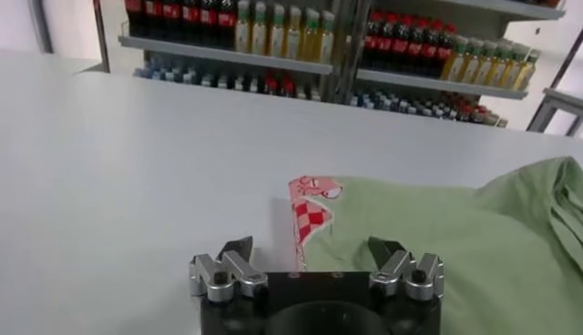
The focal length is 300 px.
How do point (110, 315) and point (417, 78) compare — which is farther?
point (417, 78)

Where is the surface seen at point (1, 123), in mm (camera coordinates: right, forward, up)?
(-321, 325, 52)

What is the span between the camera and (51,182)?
0.26 meters

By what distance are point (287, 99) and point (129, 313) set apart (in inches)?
17.41

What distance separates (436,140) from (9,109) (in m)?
0.60

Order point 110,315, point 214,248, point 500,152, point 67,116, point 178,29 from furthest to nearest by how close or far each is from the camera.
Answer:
1. point 178,29
2. point 500,152
3. point 67,116
4. point 214,248
5. point 110,315

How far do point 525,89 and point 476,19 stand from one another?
0.45 meters

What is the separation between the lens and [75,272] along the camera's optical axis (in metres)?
0.19

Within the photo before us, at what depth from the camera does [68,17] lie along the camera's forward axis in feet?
5.15

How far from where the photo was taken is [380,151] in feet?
1.43

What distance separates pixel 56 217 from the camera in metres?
0.23

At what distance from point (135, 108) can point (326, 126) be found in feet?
0.93

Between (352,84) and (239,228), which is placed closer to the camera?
(239,228)

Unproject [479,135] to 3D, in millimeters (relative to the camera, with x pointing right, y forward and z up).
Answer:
(350, 561, 67)

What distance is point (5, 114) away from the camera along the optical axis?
34.4 centimetres

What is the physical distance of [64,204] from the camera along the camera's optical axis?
240 millimetres

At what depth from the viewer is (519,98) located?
4.638 feet

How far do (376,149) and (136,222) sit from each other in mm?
327

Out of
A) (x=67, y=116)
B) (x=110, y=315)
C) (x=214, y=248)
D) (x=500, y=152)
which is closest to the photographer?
(x=110, y=315)

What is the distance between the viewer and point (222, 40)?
1213mm

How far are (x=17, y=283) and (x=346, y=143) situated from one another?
37.3 centimetres

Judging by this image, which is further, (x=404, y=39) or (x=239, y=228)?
(x=404, y=39)

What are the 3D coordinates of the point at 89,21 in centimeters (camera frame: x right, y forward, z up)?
(-109.5, 158.3, 79.7)
